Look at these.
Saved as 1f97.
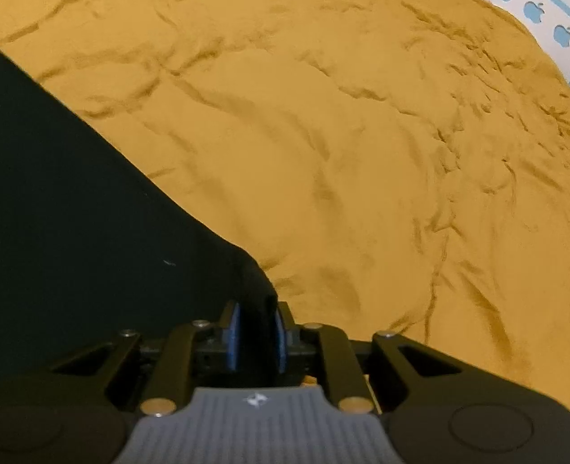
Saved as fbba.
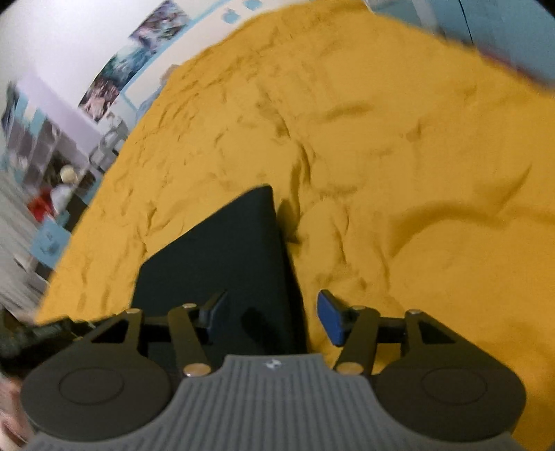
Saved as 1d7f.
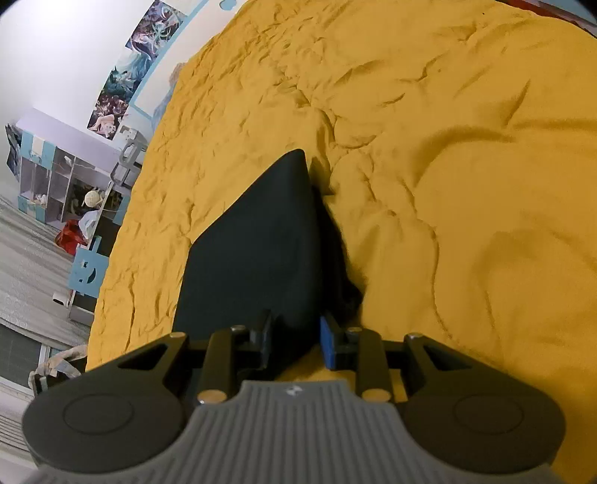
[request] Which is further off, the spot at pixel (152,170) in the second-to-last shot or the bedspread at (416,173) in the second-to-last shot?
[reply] the spot at pixel (152,170) in the second-to-last shot
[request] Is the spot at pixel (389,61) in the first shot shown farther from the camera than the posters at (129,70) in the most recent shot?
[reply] no
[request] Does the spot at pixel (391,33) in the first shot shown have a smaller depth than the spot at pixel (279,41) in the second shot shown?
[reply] yes
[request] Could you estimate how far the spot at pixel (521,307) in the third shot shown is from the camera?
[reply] 9.4 cm
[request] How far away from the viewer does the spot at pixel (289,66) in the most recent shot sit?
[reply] 50.0 cm
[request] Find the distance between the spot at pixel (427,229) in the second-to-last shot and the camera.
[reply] 14.6 cm
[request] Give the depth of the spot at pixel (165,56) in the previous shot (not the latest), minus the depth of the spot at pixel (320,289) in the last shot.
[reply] 125.8 cm
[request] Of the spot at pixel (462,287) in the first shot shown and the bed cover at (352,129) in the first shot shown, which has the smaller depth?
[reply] the spot at pixel (462,287) in the first shot shown
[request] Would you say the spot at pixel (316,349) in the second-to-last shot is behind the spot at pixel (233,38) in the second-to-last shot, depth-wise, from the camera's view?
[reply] no
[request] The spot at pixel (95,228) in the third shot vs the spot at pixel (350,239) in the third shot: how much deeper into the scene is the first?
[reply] 181.2 cm
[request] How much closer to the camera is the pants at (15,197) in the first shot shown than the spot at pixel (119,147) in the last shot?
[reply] 175.9 cm
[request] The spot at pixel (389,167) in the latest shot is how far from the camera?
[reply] 19.5 cm
